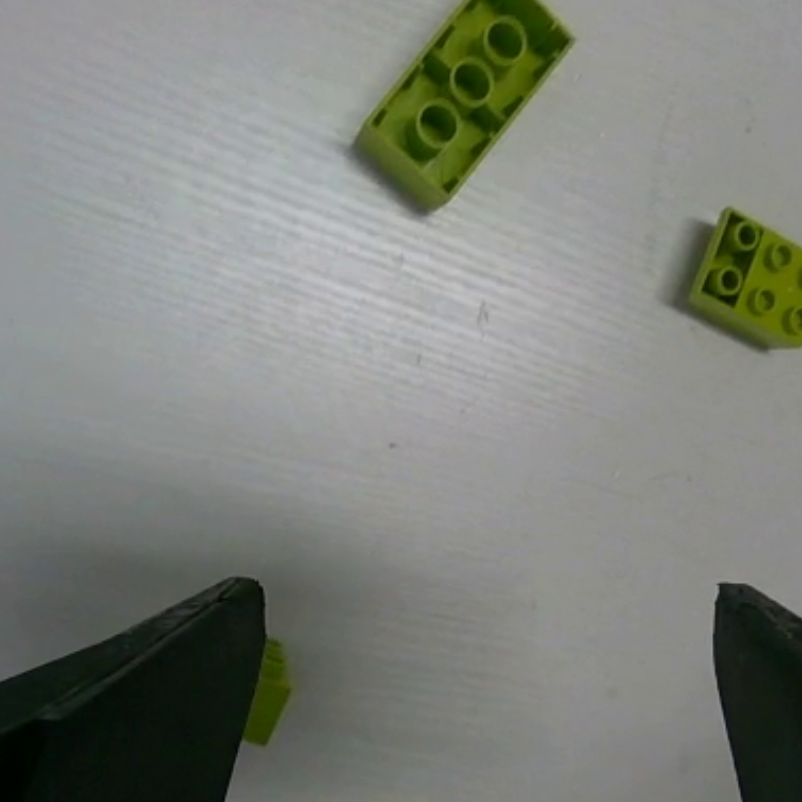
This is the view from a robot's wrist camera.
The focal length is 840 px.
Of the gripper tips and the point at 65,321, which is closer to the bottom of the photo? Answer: The gripper tips are closer to the bottom edge than the point at 65,321.
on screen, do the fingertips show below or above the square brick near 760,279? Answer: The fingertips appear below the square brick near 760,279 in the picture.
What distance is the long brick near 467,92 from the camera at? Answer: The long brick near 467,92 sits about 24.9 cm away.
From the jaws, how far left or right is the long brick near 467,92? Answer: About 1.0 cm left, I think.
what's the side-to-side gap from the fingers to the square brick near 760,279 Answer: Estimate: 8.9 cm right.
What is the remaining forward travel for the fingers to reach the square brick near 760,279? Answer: About 16.0 cm.
